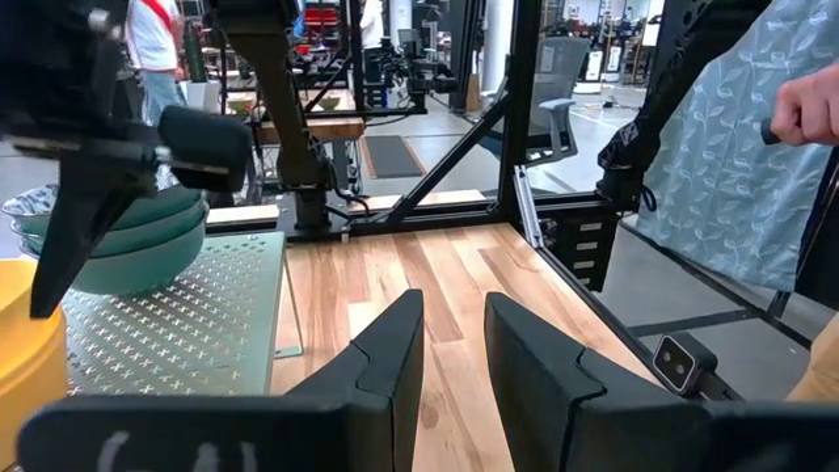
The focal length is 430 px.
left/right + up/down from the tool axis to the yellow bowl seen at (33, 338)
1: left: 20 centimeters; down: 6 centimeters
2: right: 20 centimeters; up: 6 centimeters
3: left: 20 centimeters; up: 6 centimeters
4: right: 20 centimeters; down: 6 centimeters
1
Estimate the straight-line distance from the gripper tips to the patterned bowl seen at (133, 273).
1: 47 centimeters
2: 77 centimeters
3: 29 centimeters
3
In the direction the gripper is pointing, how far off is the yellow bowl seen at (33, 338)?
1: 8 centimeters
2: 17 centimeters
3: 12 centimeters
4: 25 centimeters
1
